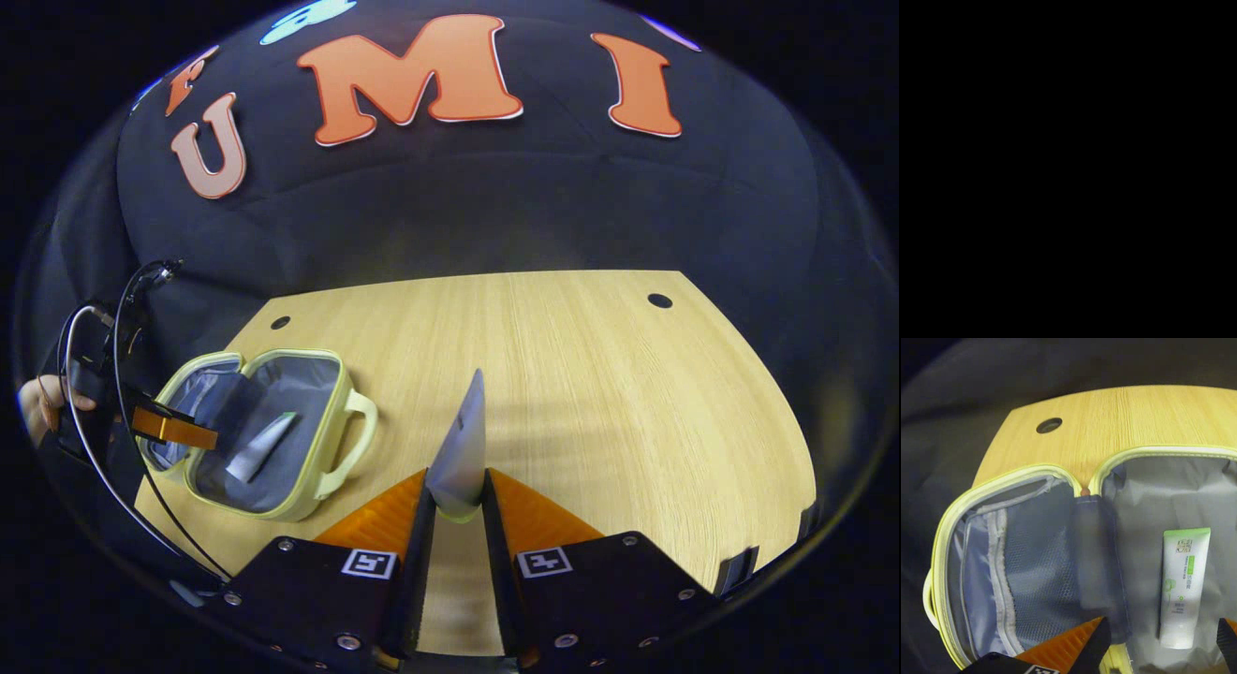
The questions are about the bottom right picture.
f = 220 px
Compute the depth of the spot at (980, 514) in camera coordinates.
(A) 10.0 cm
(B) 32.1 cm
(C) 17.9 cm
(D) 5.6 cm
B
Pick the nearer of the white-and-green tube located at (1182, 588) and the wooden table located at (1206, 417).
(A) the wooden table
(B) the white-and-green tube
B
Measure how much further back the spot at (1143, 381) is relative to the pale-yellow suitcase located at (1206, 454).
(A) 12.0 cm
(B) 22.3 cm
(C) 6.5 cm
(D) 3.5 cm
B
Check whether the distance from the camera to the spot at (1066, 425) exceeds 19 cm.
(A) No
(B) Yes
B
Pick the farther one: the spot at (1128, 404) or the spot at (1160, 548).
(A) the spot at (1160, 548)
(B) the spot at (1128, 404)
B
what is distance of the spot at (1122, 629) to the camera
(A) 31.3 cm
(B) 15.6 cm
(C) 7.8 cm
B
